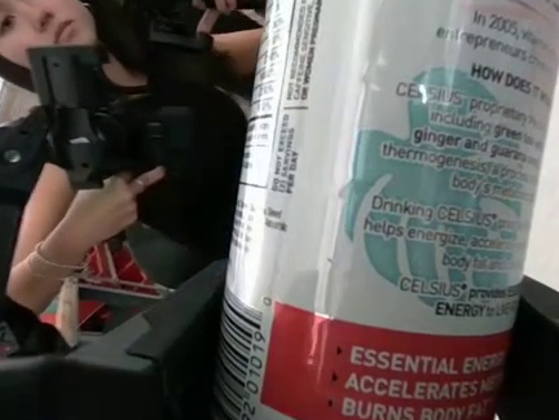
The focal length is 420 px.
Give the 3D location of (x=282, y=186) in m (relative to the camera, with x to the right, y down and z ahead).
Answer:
(0.001, -0.004, 0.068)

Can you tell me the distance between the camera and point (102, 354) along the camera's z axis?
0.060 meters

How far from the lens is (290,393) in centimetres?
6.4

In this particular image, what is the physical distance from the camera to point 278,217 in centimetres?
6.8

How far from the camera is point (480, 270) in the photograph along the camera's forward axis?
0.207 feet

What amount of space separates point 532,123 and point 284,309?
51 mm

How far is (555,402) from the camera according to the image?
0.213ft

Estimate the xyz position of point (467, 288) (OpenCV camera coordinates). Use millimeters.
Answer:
(29, 12, 62)

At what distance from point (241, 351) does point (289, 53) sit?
1.98 inches

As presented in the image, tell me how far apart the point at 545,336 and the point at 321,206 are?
0.045m

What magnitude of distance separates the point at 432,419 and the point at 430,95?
0.049m

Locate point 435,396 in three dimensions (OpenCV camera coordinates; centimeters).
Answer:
(2.4, 2.8, 6.1)

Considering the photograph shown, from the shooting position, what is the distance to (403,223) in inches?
2.39

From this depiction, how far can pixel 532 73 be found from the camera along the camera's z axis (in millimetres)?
66

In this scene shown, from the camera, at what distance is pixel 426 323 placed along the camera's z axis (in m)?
0.061

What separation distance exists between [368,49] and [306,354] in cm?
4.7

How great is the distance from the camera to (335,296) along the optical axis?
62mm
